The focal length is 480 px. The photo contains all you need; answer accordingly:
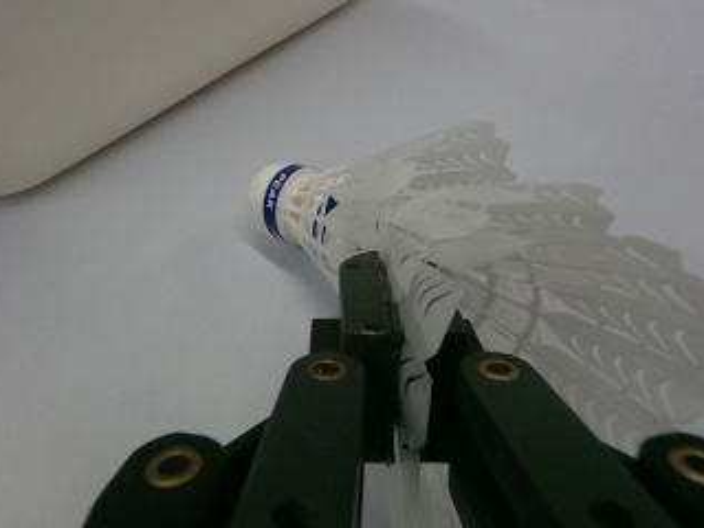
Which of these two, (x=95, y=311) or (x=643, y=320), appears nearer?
(x=643, y=320)

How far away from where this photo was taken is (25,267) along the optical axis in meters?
0.17

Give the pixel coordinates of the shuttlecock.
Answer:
(474, 232)

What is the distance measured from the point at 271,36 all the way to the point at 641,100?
0.17 metres

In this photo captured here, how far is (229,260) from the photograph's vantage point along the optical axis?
0.16 m

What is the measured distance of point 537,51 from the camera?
0.743 ft

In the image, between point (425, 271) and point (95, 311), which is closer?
point (425, 271)

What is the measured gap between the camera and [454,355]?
0.264 feet

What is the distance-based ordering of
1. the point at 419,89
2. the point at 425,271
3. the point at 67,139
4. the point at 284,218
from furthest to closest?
the point at 419,89 → the point at 67,139 → the point at 284,218 → the point at 425,271

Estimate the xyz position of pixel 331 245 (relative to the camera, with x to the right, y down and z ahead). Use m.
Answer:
(-0.005, -0.004, 0.115)

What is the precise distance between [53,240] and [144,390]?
7.8cm

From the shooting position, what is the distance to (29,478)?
0.12m

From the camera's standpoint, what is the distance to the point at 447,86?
214mm

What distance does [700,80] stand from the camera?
20.3cm

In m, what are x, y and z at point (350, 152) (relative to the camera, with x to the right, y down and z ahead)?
(-0.001, -0.045, 0.192)

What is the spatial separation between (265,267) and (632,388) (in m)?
0.11

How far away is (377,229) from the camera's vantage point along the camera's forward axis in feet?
0.33

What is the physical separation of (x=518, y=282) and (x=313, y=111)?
0.429 feet
